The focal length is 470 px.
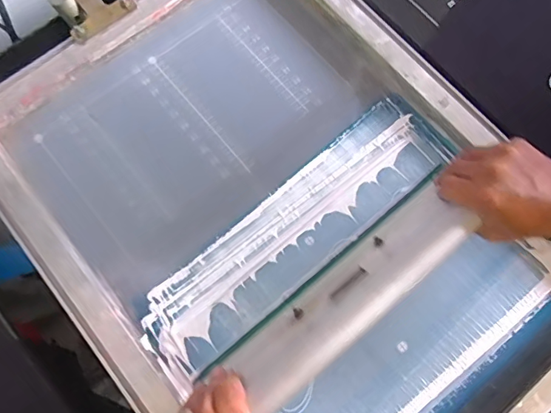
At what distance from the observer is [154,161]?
22.51 inches

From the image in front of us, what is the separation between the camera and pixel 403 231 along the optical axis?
44.0 cm

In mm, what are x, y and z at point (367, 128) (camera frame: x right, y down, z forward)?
(110, -92, 541)

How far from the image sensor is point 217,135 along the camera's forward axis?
56.9cm

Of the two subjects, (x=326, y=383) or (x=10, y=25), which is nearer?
(x=326, y=383)

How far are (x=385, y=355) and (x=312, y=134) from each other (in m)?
0.26

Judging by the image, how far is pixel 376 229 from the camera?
0.48 metres

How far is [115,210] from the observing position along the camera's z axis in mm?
562

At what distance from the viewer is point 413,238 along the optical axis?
0.42 metres

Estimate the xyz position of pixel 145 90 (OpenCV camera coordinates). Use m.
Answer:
(-0.150, -0.140, 0.601)

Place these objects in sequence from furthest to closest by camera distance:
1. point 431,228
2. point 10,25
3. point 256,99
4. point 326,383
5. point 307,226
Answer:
1. point 10,25
2. point 256,99
3. point 307,226
4. point 326,383
5. point 431,228

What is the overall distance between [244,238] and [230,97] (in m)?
0.17

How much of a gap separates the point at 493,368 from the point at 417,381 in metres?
0.08

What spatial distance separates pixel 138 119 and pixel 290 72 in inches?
7.39

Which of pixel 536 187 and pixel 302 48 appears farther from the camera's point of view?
pixel 302 48

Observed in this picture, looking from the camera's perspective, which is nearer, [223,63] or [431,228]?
[431,228]

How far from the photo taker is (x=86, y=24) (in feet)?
2.00

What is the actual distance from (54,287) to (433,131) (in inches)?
17.22

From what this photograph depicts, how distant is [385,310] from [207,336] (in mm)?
207

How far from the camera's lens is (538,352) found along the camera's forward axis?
1.454 feet

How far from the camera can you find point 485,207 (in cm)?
37.4

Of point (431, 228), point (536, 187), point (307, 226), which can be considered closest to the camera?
point (536, 187)

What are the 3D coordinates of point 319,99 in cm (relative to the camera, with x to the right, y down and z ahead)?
(5.6, -12.8, 56.5)
